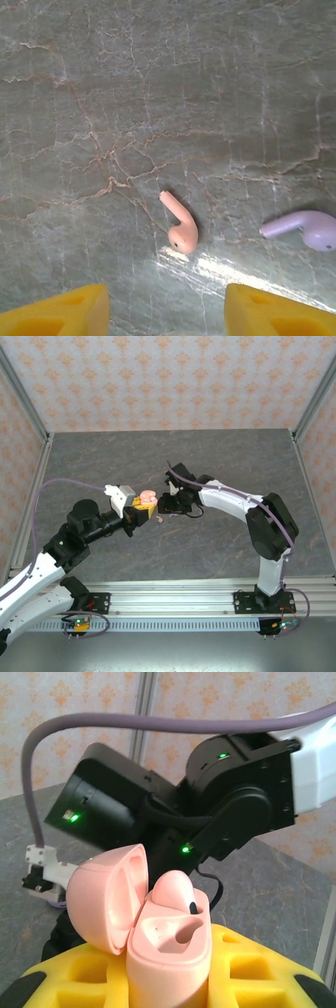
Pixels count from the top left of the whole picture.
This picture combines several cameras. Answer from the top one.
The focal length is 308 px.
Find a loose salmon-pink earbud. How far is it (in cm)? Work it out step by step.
Location: (184, 239)
Edge pixels: (174, 197), (187, 253)
Span in pixels = √((187 - 174)² + (253 - 197)²) = 57 px
True span ≈ 2.9 cm
Distance = focal length × true span / span in pixels = 308 × 2.9 / 57 = 15.7 cm
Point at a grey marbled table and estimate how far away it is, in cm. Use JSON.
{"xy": [29, 115], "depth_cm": 19.5}
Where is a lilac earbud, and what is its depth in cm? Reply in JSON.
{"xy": [307, 228], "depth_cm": 12.3}
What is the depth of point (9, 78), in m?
0.197
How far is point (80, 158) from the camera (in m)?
0.182
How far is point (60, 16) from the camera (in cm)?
17.1
